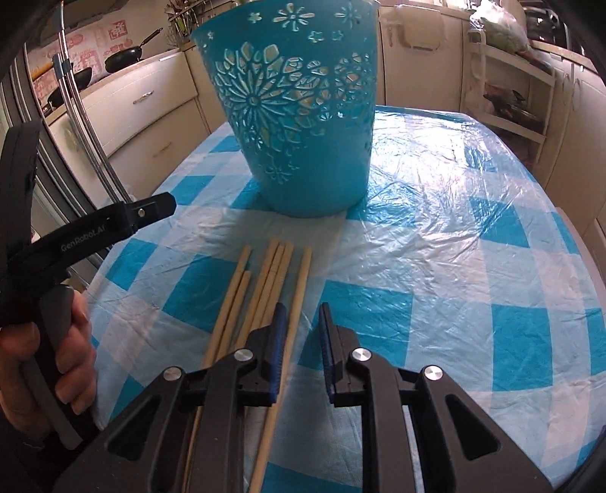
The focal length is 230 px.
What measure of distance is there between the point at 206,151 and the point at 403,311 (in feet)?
1.116

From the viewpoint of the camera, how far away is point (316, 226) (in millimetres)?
178

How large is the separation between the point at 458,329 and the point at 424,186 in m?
0.136

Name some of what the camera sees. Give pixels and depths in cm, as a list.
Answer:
- table (474, 247): 13.9 cm
- teal cut-out basket (299, 110): 11.2 cm

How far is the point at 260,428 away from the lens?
0.092m

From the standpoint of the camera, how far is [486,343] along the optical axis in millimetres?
96

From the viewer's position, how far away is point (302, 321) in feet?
0.427

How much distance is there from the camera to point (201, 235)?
194 mm

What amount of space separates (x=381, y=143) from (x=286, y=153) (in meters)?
0.167

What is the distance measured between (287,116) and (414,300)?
12.9cm

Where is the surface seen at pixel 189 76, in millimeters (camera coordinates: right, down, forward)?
(-682, -1064, 964)

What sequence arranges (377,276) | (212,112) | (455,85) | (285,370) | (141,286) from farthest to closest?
(212,112) > (455,85) > (141,286) > (377,276) > (285,370)

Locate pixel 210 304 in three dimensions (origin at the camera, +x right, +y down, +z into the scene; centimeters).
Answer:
(-6.3, 3.4, 14.7)

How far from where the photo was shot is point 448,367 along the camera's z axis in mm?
95

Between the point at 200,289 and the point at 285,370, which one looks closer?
the point at 285,370

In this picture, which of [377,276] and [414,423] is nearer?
[414,423]

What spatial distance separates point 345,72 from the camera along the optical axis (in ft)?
0.317

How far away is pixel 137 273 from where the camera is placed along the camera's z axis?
176mm
